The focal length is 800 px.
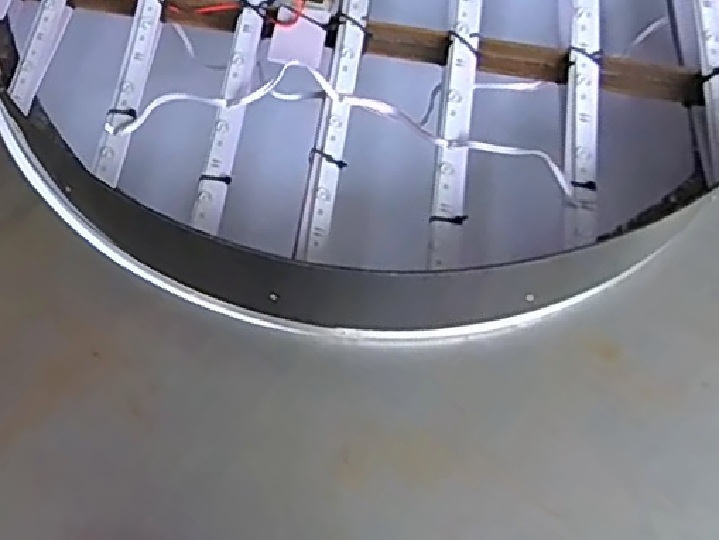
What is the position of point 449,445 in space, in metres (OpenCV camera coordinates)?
(0.071, 0.148, 0.761)

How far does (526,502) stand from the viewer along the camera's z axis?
757 mm

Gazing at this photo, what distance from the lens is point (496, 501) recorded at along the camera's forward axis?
74.8 centimetres

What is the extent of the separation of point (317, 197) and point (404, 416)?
8.31 inches

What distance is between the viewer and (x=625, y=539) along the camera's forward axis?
2.499ft

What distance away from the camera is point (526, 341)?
2.600 ft

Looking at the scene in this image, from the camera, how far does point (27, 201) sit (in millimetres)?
781

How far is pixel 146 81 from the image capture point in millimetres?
775

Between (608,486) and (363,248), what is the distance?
0.285 meters

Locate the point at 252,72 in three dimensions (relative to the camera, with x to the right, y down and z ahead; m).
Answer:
(-0.107, -0.197, 0.782)

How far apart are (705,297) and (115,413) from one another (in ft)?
1.907

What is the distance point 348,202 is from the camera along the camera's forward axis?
848mm

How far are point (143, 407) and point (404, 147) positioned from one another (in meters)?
0.374

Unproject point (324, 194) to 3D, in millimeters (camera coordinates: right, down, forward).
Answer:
(-34, -70, 738)

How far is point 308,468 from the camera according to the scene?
0.753 metres

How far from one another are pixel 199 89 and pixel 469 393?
397 millimetres

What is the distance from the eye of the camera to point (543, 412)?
76.9 cm

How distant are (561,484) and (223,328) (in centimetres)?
31.7
